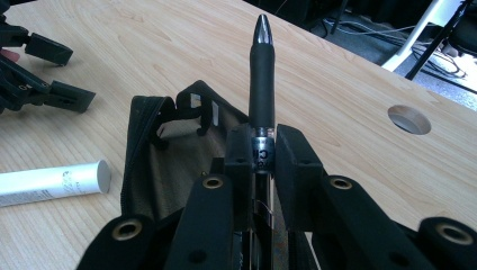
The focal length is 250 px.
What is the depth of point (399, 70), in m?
1.490
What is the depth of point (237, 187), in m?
0.078
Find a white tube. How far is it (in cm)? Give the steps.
Pixel: (30, 186)
Edge pixels: (52, 167), (56, 197)
Size in the image = √((56 − 52)² + (197 − 167)²) = 30 px
True size ≈ 2.3 cm
Distance from the camera = focal length × true size ÷ size in the image = 250 × 2.3 ÷ 30 = 19.2 cm
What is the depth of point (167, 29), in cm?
37.8
